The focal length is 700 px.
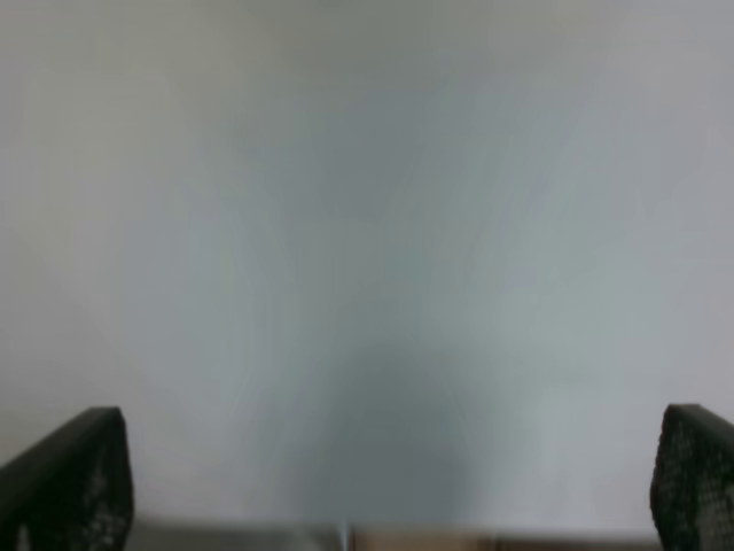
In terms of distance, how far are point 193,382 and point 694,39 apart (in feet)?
0.823

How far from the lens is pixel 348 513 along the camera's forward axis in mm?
325

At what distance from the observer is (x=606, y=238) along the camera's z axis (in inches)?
11.50

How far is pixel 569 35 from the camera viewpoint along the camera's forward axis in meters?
0.275

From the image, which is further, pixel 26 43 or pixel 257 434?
pixel 257 434

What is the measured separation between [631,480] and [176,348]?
0.211 meters

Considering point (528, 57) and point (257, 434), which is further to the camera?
point (257, 434)

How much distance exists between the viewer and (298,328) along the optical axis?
306mm

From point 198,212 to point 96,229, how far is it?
0.044 m

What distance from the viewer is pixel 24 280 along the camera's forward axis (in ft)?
1.004

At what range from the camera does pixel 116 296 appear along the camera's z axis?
30.6cm

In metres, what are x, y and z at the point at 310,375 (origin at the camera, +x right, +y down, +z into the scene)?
(-0.026, 0.044, 0.311)

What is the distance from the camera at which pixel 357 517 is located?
1.066 feet

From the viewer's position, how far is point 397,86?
282 millimetres

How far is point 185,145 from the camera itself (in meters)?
0.291

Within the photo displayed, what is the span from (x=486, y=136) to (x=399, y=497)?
166mm

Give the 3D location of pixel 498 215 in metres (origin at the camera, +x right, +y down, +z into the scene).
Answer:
(0.054, -0.026, 0.292)

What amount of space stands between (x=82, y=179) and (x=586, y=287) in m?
0.217

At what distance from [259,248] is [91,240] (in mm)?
72

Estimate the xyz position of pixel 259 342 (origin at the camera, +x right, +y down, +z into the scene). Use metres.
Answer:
(-0.048, 0.029, 0.308)

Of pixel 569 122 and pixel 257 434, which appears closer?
pixel 569 122
